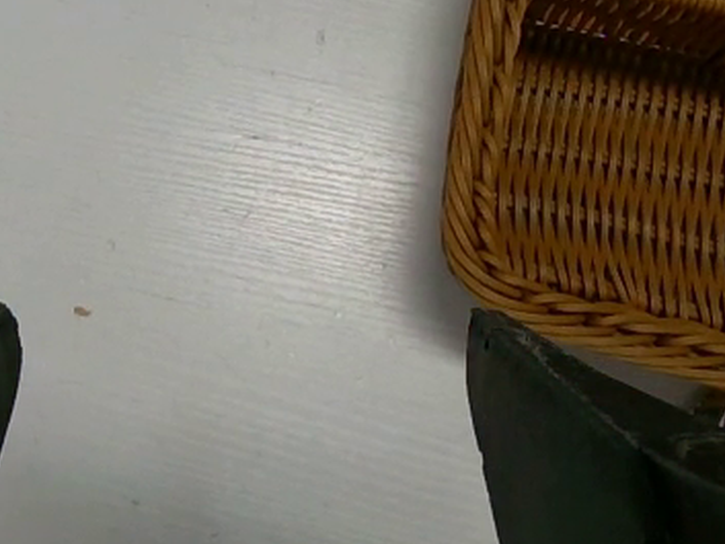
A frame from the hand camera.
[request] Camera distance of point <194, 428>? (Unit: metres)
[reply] Around 0.321 metres
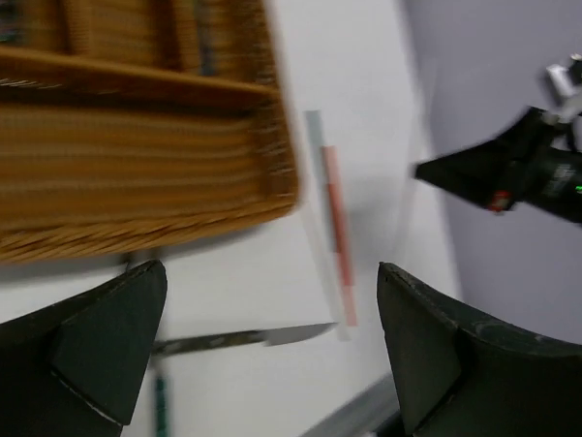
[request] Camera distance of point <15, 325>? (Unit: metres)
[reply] Around 0.081 metres
